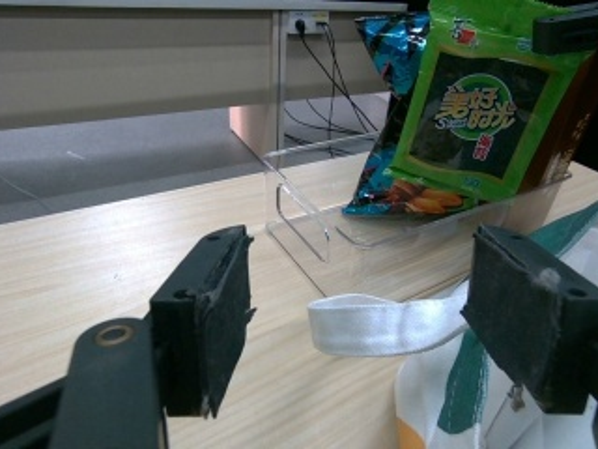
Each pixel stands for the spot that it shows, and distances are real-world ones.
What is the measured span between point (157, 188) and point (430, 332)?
163.5 centimetres

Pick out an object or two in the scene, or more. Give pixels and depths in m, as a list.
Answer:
- blue chip bag (398, 62): 0.334 m

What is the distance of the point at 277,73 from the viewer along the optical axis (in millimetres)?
1589

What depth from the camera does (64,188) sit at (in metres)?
1.644

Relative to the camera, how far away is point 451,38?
0.307 metres

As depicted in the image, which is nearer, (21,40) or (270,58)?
(21,40)

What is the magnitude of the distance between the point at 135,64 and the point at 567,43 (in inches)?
53.80

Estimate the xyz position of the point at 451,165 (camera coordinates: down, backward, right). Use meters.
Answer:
(-0.053, -0.360, 0.139)

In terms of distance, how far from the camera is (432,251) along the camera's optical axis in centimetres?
32.3

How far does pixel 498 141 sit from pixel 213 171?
62.12 inches

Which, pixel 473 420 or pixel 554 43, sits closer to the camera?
pixel 473 420

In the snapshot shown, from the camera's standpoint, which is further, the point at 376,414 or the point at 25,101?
the point at 25,101

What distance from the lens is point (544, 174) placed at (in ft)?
1.115

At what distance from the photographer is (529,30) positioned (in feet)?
0.940

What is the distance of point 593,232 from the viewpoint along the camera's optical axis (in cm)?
25.0

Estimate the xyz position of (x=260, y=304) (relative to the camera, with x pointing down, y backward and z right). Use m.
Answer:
(0.063, -0.325, -0.029)

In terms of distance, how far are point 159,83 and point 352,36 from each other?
2.533ft

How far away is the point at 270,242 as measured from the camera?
15.44 inches
